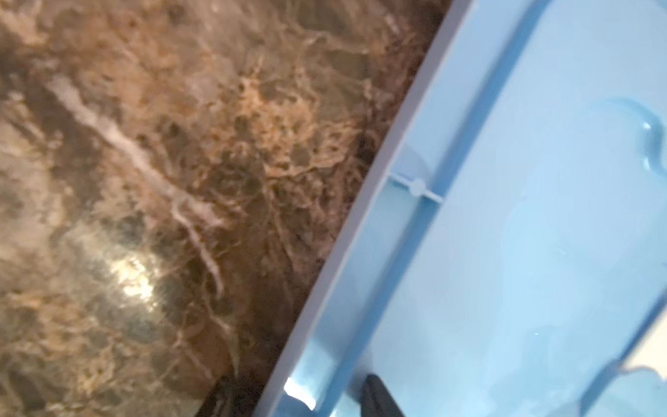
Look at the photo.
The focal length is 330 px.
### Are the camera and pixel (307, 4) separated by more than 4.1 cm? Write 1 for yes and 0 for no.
1

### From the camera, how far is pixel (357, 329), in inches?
3.9 in.

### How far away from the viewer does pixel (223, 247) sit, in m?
0.084 m.

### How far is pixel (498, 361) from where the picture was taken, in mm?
113 mm.

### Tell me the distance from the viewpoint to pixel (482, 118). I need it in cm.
9.2 cm.

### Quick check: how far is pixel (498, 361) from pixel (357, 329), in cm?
4.9 cm.

